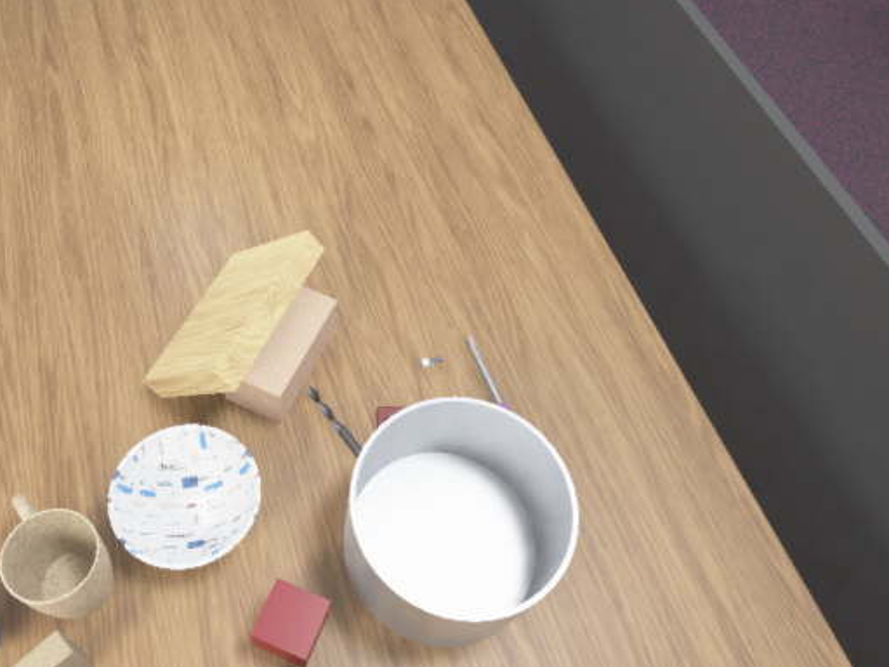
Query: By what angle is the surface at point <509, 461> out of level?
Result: Roughly 90°.
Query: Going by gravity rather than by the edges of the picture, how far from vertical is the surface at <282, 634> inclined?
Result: Roughly 89°.
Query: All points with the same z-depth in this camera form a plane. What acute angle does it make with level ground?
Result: Roughly 33°.
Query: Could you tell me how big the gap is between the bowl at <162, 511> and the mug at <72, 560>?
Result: Roughly 0.5 in.
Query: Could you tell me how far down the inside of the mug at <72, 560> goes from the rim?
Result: Roughly 3.4 in.
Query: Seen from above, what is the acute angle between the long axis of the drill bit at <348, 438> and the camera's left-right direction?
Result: Roughly 50°.
